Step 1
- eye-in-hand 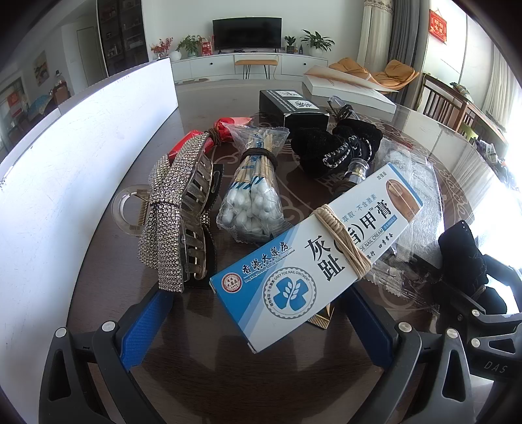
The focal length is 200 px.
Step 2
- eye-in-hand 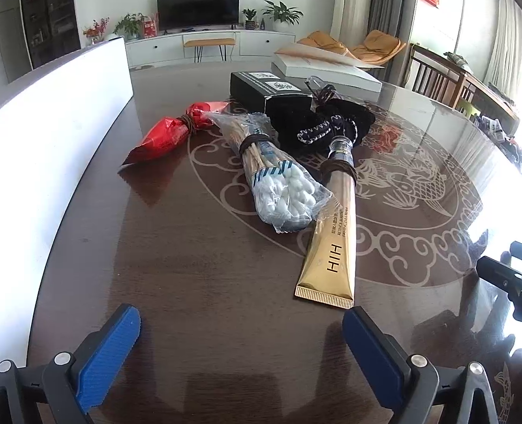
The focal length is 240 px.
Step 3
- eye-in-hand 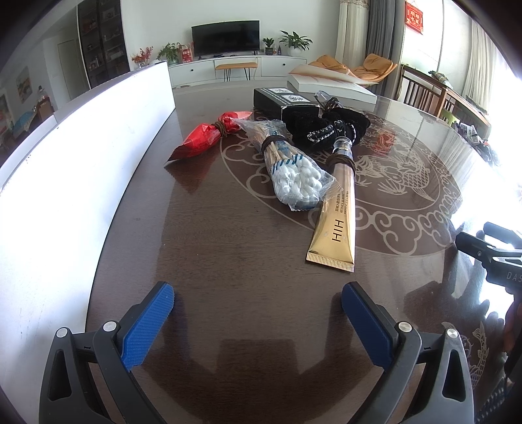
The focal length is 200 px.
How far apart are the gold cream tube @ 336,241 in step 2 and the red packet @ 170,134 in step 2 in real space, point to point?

About 15.5 centimeters, straight-line.

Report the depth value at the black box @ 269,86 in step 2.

Around 23.9 centimeters.

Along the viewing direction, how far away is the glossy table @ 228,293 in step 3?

11.6 centimeters or so.

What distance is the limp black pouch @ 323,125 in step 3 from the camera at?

I'd say 17.7 centimeters.

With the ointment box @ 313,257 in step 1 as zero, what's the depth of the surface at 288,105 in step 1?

Around 11.2 centimeters deeper.

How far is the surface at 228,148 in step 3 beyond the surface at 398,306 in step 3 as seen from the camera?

By about 10.5 centimeters.

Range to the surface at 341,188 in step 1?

About 13.7 centimeters from the camera.

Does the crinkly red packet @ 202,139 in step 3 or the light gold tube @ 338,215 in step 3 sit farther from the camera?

The crinkly red packet is the farther one.

